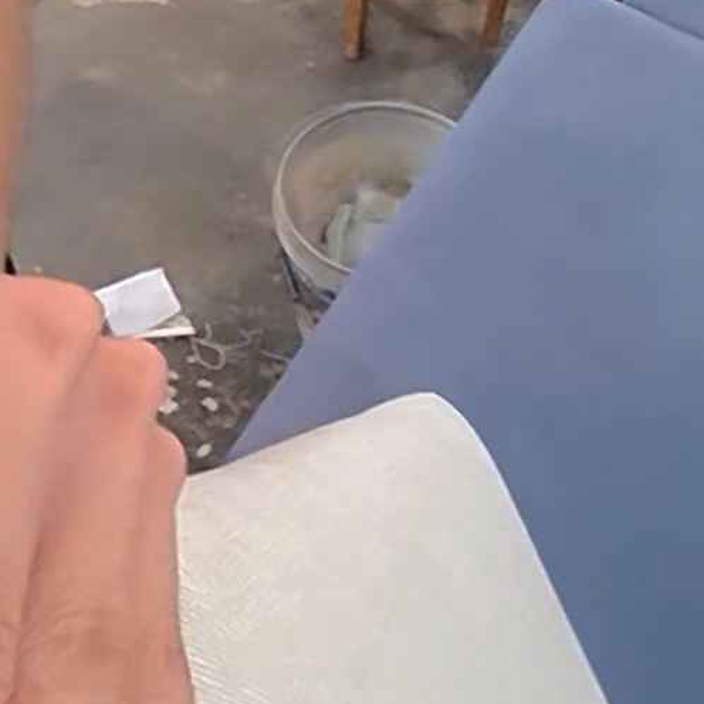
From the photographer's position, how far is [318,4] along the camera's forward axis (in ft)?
6.036

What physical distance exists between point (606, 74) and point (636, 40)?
52 mm

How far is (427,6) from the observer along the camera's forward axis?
1.831 m

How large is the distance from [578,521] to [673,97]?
389mm

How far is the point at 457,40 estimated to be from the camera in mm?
1838

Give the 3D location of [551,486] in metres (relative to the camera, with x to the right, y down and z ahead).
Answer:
(0.135, 0.089, 0.611)

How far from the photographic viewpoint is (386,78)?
1802 millimetres

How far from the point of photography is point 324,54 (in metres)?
1.814

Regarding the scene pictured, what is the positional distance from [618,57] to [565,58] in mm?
48

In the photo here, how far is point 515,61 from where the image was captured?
2.590 feet

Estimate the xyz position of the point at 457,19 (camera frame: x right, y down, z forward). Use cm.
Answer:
(22.0, -69.9, 181.4)

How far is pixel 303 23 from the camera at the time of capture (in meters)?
1.866

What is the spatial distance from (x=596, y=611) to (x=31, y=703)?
51.8 cm

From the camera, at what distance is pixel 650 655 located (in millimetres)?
565

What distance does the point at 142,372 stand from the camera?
15.2 centimetres

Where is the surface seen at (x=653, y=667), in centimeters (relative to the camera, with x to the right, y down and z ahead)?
(18.6, 19.2, 56.3)
